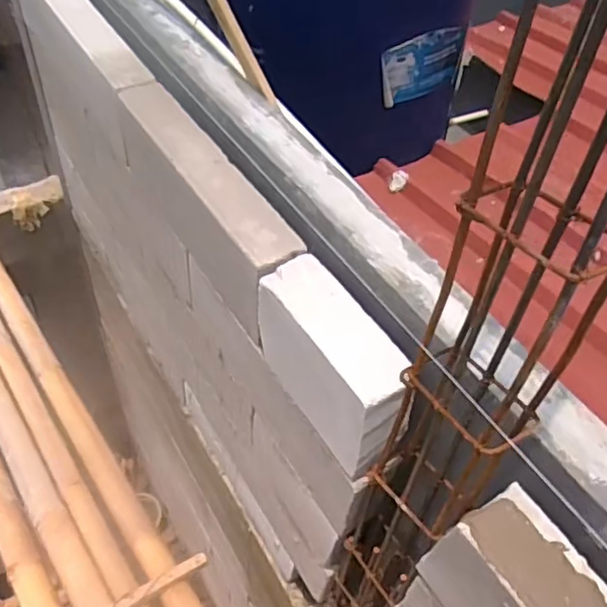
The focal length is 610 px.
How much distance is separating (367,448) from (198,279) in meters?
0.573

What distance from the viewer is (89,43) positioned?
4.606 ft

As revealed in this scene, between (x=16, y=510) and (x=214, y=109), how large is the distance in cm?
108.7

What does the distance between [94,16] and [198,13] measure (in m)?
0.252

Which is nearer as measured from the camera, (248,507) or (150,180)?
(150,180)

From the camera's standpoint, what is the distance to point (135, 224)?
160.8 centimetres

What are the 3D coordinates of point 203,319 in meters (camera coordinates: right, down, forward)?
(-0.217, 0.034, 1.335)

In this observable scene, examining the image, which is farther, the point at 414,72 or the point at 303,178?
the point at 414,72

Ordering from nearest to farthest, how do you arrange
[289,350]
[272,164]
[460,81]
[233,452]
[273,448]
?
1. [289,350]
2. [272,164]
3. [273,448]
4. [233,452]
5. [460,81]

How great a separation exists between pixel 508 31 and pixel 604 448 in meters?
2.313

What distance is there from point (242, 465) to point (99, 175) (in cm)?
91.0

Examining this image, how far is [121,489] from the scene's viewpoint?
5.214 ft

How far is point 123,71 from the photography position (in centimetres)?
133.6

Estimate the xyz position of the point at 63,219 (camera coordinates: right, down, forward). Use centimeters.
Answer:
(-102.7, -35.7, 262.2)

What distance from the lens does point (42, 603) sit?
1400mm

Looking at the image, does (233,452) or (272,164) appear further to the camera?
(233,452)

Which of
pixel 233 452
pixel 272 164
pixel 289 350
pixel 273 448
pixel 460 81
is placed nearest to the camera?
pixel 289 350

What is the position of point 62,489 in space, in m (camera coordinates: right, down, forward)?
(-0.623, 0.481, 1.586)

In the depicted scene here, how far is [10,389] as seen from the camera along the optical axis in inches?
69.77

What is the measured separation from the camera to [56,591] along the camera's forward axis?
1.417 m

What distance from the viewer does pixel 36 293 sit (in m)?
2.711

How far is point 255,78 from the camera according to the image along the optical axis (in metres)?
1.222

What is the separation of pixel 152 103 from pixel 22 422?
99.4cm
